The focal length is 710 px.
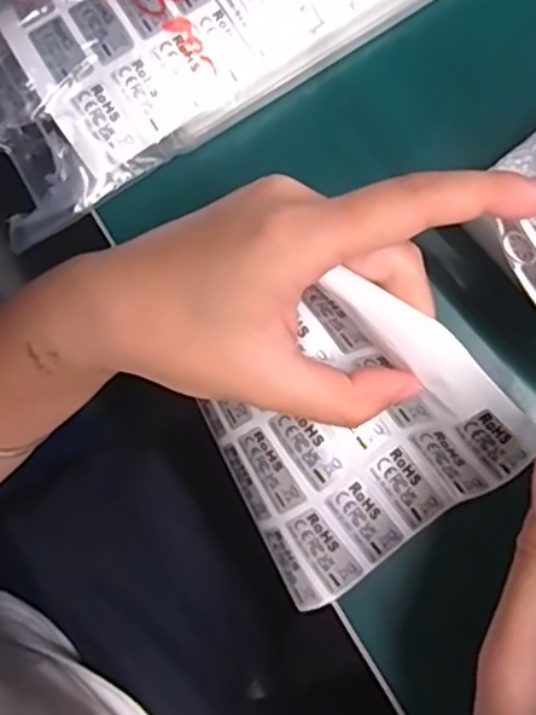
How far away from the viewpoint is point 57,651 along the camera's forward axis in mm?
438

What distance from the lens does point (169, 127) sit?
0.281 metres

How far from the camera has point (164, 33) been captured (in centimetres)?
27.2

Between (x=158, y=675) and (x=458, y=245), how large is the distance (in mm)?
333

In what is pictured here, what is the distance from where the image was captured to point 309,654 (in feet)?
1.626

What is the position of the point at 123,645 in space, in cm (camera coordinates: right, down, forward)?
(-8.8, 17.3, 46.4)

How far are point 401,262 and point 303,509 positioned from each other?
0.324 feet

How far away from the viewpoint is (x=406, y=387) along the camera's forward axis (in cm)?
23.7

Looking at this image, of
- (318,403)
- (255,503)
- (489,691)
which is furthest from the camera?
(255,503)

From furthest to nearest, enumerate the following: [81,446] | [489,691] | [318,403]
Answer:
1. [81,446]
2. [318,403]
3. [489,691]

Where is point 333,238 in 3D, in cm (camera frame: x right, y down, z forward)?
(1.9, -3.5, 20.2)

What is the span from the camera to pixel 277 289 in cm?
21.0

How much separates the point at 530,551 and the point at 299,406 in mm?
77

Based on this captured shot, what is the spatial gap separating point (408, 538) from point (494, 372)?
0.071 metres

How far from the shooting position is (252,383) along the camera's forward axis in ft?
0.743

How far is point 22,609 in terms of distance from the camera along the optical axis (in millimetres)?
457

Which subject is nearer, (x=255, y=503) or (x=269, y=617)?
(x=255, y=503)

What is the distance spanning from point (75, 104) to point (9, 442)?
0.447 ft

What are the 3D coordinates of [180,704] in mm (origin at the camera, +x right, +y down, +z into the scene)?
(-52, 205, 462)

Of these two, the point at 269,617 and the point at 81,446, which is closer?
the point at 269,617

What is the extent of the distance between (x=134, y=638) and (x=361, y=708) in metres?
0.148

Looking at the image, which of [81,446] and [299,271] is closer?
[299,271]

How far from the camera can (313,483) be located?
0.265 m
